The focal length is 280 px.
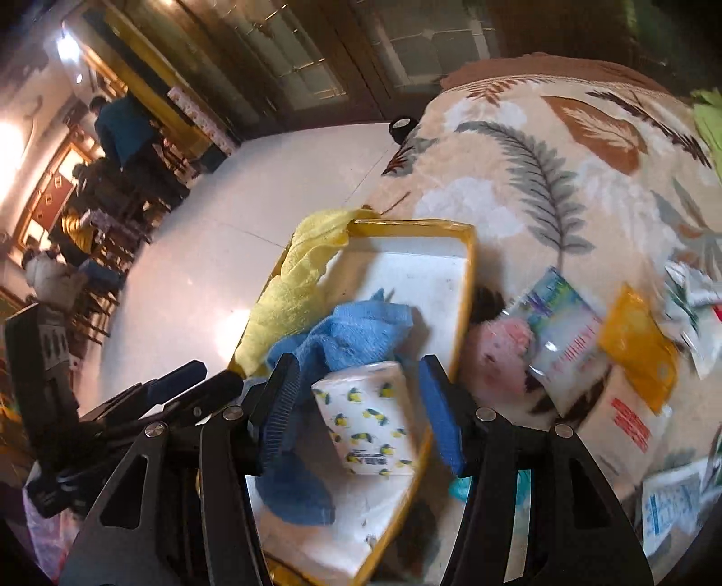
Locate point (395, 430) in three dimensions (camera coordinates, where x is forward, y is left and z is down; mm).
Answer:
(151, -22, 81)

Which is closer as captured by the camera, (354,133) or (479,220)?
(479,220)

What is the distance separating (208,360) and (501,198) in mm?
1100

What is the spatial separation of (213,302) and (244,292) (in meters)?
0.22

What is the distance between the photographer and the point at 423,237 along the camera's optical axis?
0.676 feet

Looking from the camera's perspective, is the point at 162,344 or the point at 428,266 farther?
the point at 162,344

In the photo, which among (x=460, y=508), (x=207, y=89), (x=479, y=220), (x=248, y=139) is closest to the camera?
(x=460, y=508)

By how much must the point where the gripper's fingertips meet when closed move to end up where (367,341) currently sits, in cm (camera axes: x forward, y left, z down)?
(4.9, -0.5, -0.6)

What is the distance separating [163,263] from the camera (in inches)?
67.92

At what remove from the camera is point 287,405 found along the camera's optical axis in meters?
0.10

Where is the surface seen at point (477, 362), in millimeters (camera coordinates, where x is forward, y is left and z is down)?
(154, -72, 41)

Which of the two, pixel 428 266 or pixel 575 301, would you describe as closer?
pixel 575 301

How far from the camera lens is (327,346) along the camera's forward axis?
0.604 feet

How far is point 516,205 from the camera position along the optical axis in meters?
0.21

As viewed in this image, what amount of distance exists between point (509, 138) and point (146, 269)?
264.4 centimetres

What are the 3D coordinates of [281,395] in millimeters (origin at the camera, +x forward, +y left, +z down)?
(92, 27, 36)

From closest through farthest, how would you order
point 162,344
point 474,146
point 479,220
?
point 479,220, point 474,146, point 162,344

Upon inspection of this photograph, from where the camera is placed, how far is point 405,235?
0.696ft

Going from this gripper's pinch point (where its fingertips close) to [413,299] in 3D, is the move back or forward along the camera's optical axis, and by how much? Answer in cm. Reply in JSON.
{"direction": "forward", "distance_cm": 8.9}

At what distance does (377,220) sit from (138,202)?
2971mm

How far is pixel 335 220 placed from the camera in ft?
0.72

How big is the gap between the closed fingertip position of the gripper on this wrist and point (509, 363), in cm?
9.1

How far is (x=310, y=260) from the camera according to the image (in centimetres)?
21.3

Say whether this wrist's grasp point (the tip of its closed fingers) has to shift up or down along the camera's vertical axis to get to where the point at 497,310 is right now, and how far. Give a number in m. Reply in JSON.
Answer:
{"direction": "up", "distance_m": 0.025}

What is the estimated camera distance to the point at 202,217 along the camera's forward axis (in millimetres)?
1681

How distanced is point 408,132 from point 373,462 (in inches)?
40.59

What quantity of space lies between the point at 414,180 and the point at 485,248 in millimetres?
118
